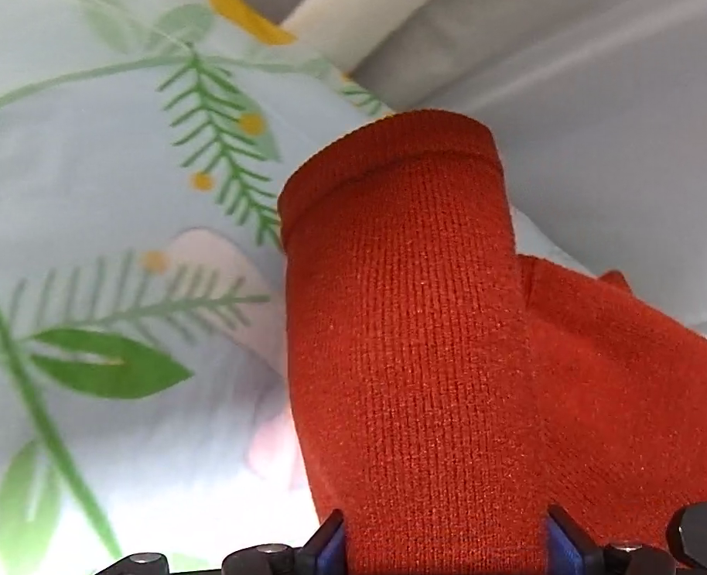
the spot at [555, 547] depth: 11.0 centimeters.
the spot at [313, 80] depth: 29.2 centimeters.
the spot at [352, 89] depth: 32.6 centimeters.
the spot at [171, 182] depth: 22.5 centimeters.
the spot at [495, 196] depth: 16.0 centimeters.
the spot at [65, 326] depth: 17.6 centimeters.
